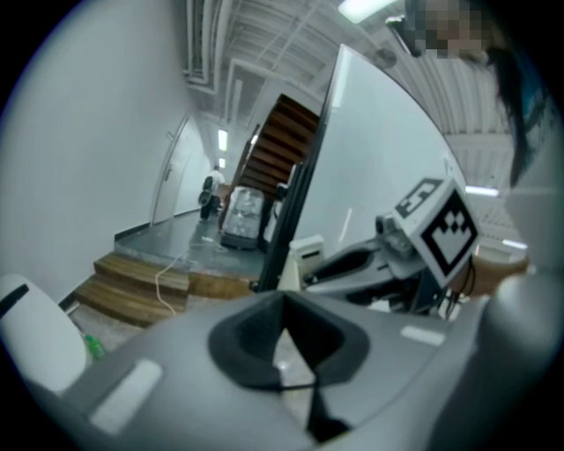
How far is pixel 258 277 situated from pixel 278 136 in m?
2.23

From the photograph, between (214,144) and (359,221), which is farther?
(214,144)

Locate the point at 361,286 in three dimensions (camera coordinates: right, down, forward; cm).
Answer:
(7.2, 5.6, 10.3)

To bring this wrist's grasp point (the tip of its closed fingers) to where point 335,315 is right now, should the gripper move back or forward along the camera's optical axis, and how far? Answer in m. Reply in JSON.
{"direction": "back", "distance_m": 0.047}

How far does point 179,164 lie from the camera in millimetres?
2103

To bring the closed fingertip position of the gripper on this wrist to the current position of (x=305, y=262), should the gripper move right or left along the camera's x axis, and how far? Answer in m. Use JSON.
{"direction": "right", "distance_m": 0.030}

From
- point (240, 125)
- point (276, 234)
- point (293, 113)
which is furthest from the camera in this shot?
point (240, 125)

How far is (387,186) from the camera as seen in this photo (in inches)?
11.02

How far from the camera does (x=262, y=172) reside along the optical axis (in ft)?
8.80

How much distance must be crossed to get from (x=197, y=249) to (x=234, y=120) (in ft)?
8.13

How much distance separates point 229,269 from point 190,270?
0.43 m

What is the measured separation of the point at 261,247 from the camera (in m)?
2.52

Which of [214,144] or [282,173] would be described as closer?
[282,173]

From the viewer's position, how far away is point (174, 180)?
2.10m

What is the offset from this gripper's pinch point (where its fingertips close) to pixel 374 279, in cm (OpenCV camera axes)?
(7.4, -0.5, -1.2)

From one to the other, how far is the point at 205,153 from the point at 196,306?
4106 millimetres

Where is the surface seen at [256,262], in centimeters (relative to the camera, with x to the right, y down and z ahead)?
(-36.7, 55.8, 187.6)

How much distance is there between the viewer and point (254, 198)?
7.432ft

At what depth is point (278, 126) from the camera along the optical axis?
192.8 centimetres

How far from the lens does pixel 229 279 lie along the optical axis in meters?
1.26

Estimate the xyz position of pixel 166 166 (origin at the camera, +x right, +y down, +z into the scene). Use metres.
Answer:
(-1.912, -0.959, 1.671)

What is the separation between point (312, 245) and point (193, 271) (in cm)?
136.9

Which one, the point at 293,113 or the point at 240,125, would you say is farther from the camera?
the point at 240,125

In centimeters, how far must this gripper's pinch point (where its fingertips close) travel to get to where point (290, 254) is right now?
14.5

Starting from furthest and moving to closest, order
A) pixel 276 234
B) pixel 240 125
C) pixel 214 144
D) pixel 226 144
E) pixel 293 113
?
pixel 214 144, pixel 226 144, pixel 240 125, pixel 293 113, pixel 276 234

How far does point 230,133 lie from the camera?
8.708 feet

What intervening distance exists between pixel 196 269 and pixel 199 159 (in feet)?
10.81
